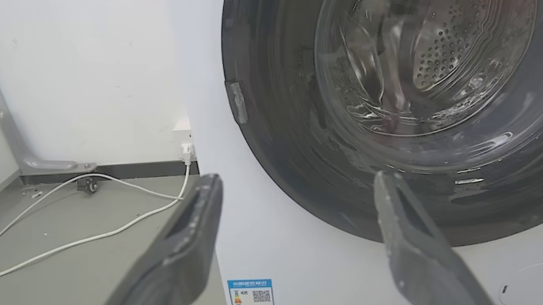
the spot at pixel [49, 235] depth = 109 cm
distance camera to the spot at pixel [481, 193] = 48 cm
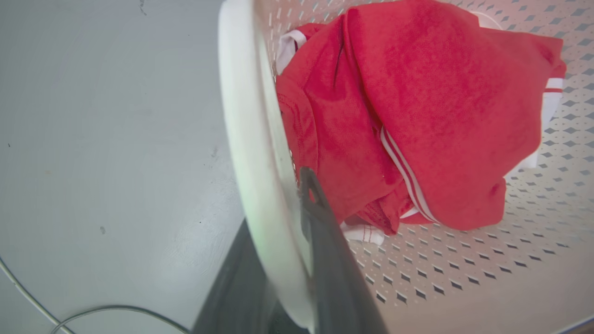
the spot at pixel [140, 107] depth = 43 cm
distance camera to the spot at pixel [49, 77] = 42 cm
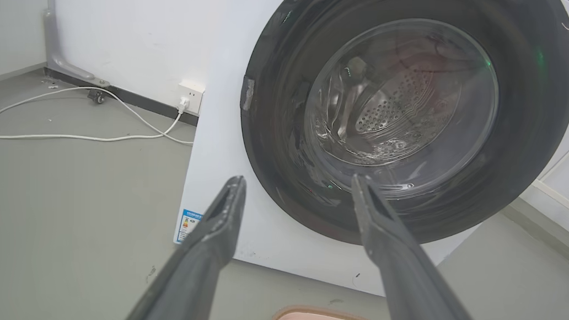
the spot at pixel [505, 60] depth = 35 cm
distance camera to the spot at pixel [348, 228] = 53 cm
